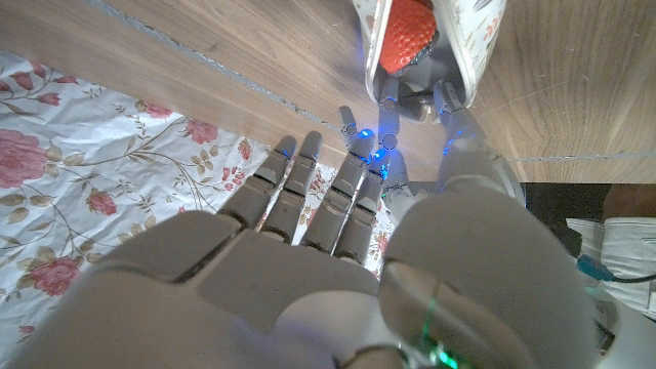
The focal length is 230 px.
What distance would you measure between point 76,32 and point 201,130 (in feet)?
0.81

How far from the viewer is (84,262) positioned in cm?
38.4

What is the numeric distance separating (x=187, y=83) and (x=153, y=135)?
0.608 feet

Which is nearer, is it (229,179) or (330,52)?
(330,52)

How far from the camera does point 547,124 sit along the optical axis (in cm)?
29.7

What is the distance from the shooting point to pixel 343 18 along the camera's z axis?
0.602ft

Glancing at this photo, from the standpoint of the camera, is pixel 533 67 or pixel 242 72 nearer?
pixel 533 67

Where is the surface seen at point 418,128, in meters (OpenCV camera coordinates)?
(0.140, -0.095, 0.369)

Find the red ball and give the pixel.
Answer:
(407, 34)

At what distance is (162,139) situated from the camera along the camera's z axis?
0.46 metres

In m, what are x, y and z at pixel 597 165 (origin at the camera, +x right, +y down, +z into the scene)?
(0.471, -0.045, 0.408)

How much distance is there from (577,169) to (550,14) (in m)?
0.44

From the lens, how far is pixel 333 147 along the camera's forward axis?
1.756ft

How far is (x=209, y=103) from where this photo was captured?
1.293 ft

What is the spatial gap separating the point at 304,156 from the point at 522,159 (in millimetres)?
484

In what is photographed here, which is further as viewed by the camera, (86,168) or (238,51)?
(86,168)

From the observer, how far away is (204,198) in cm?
49.6

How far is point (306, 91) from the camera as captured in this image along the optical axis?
306 mm
